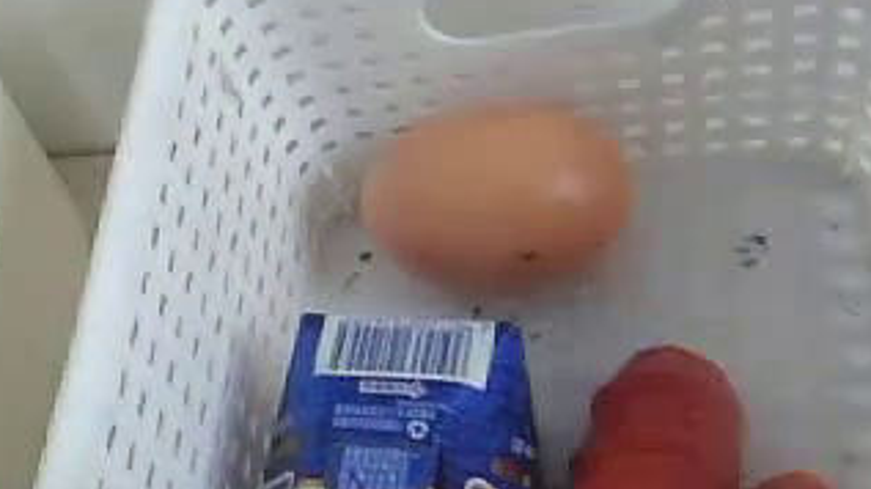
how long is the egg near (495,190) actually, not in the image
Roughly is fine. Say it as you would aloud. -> Two inches
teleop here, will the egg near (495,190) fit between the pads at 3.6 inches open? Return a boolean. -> True
